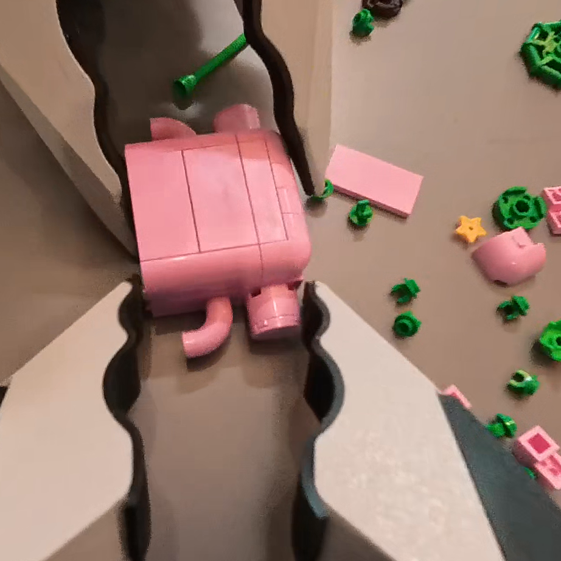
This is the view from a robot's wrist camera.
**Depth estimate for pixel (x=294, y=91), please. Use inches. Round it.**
Approximately 5 in

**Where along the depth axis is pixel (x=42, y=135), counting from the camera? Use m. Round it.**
Approximately 0.13 m

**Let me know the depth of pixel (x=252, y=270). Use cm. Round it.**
Approximately 13 cm

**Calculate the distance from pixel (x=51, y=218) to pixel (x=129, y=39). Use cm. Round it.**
Approximately 8 cm

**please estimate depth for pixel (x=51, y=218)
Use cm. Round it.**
Approximately 16 cm

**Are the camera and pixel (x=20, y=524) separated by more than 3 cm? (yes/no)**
Yes

